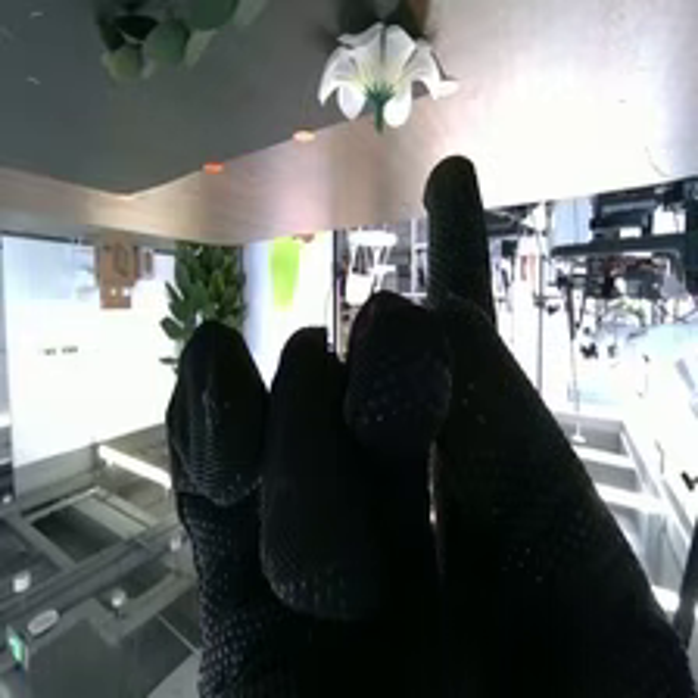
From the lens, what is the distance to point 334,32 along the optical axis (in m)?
0.149

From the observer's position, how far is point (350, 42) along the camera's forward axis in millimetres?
150

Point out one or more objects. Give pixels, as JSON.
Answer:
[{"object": "white flower", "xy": [350, 66]}]
